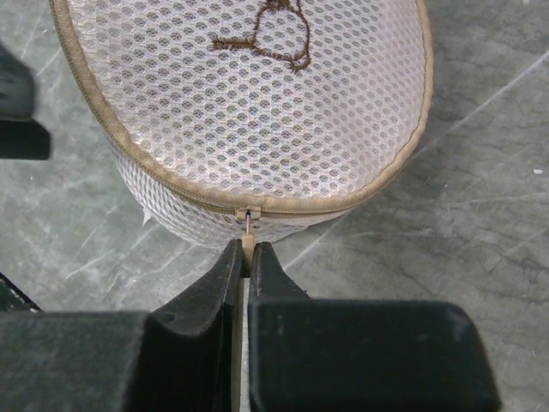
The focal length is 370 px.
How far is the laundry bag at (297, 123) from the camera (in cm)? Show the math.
Actual span ~ 13.8 cm
Endpoints: (101, 123), (424, 123)
Span in the image = 424 - 101 = 323 px
Depth = focal length * actual span / span in the image = 370 * 13.8 / 323 = 15.8 cm
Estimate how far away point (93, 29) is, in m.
0.137
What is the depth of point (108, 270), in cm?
28.0
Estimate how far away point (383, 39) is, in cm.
16.5
